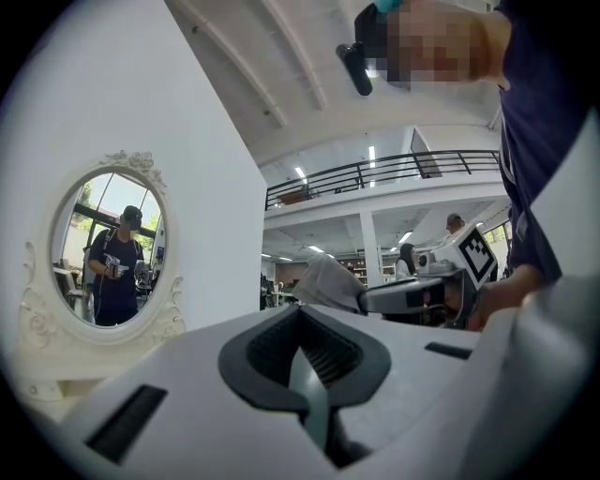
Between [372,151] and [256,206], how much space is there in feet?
16.938

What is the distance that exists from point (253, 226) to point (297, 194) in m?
2.754

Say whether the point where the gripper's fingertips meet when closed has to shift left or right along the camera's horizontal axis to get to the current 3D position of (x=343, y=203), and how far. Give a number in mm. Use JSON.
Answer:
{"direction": "right", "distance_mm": 900}

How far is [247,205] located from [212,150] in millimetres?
442

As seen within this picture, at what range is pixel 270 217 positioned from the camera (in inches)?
137.23

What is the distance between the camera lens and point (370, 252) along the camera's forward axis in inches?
92.85

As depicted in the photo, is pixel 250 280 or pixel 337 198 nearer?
pixel 250 280

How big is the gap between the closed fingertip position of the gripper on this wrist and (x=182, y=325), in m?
0.684

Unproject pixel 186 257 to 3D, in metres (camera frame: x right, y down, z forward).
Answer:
(-0.503, 0.091, 0.531)

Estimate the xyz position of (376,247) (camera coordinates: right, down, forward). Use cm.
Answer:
(137.5, 17.9, 233.6)

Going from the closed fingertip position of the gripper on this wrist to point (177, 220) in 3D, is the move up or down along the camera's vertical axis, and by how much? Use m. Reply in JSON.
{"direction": "up", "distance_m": 0.124}

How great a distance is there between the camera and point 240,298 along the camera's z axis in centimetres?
81.1

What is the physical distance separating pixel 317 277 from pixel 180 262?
638 millimetres

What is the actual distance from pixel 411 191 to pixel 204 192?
3173 millimetres

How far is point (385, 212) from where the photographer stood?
99.79 inches

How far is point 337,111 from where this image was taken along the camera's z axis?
3.553 m

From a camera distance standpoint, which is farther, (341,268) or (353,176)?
(353,176)

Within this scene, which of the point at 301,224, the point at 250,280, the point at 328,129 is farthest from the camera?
the point at 328,129

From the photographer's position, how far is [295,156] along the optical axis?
188.33 inches

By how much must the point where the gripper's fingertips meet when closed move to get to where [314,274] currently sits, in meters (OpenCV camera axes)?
(0.010, -0.010, 0.050)

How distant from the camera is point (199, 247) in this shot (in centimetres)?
60.5

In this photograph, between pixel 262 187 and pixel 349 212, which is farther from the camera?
pixel 349 212

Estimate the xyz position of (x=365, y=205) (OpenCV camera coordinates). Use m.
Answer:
(1.290, -0.611, 2.590)

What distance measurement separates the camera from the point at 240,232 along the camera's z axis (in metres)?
0.903

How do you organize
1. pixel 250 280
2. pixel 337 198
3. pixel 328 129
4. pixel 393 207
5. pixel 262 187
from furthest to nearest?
pixel 328 129, pixel 337 198, pixel 393 207, pixel 262 187, pixel 250 280

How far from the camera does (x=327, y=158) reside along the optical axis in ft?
15.748

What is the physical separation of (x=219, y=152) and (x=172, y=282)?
79.9 centimetres
